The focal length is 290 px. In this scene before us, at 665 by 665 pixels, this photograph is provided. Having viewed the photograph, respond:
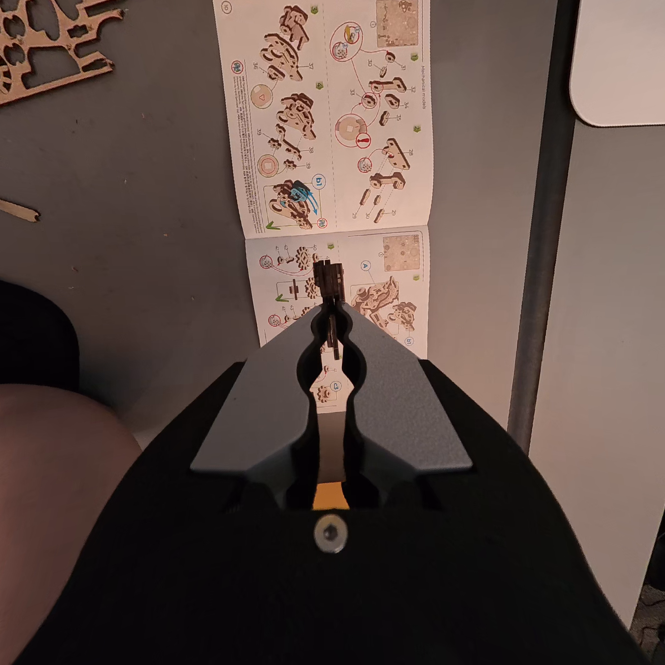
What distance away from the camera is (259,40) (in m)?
0.19

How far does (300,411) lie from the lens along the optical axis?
7.8cm

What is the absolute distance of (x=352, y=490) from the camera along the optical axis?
0.27m

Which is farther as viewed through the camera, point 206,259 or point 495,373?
point 495,373

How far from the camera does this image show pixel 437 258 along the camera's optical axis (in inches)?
9.08

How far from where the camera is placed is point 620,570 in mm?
321

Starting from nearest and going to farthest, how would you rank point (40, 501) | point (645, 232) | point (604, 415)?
1. point (40, 501)
2. point (645, 232)
3. point (604, 415)

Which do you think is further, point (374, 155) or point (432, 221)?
point (432, 221)

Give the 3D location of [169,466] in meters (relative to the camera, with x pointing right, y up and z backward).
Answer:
(-0.036, -0.030, -0.066)

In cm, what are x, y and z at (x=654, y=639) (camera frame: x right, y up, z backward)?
(154.9, -147.7, -138.7)

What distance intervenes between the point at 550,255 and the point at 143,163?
31.8cm

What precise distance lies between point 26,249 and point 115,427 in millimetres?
150

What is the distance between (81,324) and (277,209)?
0.601 ft

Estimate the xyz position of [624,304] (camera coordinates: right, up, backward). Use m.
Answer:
(0.249, 0.024, -0.245)

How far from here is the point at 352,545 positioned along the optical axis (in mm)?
49

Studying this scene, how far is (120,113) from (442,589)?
29.4cm

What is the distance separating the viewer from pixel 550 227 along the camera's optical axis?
8.94 inches

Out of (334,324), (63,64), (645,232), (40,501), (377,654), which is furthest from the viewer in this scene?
(645,232)

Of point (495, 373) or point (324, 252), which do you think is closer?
point (324, 252)

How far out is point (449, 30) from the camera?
7.59 inches

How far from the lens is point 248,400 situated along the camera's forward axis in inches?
3.23

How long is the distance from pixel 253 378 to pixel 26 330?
0.24 meters

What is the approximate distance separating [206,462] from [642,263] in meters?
0.34
